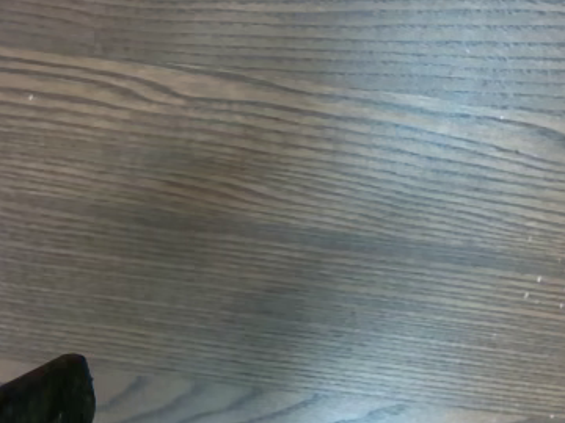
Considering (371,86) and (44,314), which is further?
(44,314)

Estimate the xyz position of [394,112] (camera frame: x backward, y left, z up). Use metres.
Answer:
(-0.248, -0.056, 0.049)

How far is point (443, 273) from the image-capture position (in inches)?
10.20

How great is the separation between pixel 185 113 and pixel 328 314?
12.5 cm

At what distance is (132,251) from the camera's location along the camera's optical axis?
27.3cm

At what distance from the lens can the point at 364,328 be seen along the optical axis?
0.879 ft

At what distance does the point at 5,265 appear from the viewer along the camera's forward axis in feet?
0.921

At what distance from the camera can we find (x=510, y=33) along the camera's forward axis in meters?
0.237

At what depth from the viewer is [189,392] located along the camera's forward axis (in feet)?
0.929

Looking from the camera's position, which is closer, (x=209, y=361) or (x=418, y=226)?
(x=418, y=226)

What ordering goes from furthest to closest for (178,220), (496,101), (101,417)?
(101,417)
(178,220)
(496,101)

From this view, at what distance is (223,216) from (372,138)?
0.085 m

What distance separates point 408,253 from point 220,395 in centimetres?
12.8

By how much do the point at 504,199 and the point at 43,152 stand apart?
233 millimetres

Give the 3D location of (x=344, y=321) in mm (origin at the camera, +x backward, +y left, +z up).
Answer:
(-268, -33, -58)

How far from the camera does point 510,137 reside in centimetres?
24.4

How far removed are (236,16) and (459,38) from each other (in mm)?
109

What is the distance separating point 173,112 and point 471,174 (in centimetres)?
15.2

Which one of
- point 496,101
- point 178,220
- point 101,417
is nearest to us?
point 496,101

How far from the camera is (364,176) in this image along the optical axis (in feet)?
0.836

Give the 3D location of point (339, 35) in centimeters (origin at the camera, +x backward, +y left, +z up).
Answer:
(-24.5, -2.8, 8.6)

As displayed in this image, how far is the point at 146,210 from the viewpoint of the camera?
0.881 ft

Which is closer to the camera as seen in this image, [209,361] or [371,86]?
[371,86]
